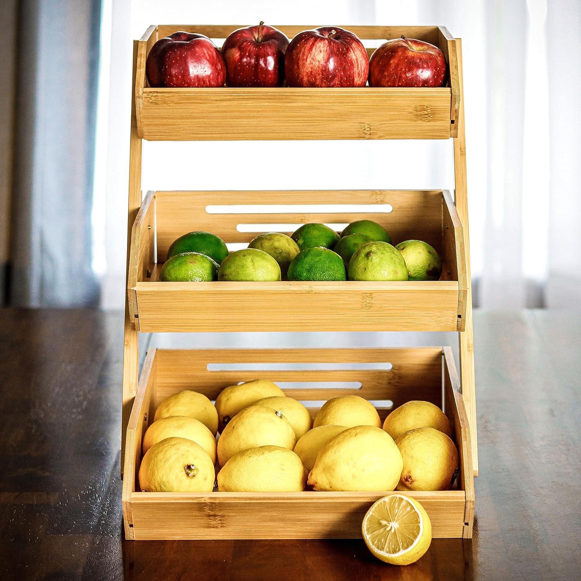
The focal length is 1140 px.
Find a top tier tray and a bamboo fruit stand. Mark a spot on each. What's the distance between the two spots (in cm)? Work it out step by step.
Top tier tray: at (299, 103), depth ≈ 103.1 cm
Bamboo fruit stand: at (296, 297), depth ≈ 101.8 cm
Offset across the image ≈ 17.5 cm
Depth offset = 103.1 - 101.8 = 1.3 cm
Straight-line distance = √(offset across the image² + depth offset²) = √(17.5² + 1.3²) = 17.5 cm
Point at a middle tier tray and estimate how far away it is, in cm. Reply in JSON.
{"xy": [295, 294], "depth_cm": 101.6}
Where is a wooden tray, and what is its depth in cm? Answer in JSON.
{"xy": [305, 504], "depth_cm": 96.6}
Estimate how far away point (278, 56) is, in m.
1.06
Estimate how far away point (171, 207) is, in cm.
121.4
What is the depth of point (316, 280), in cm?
103.1
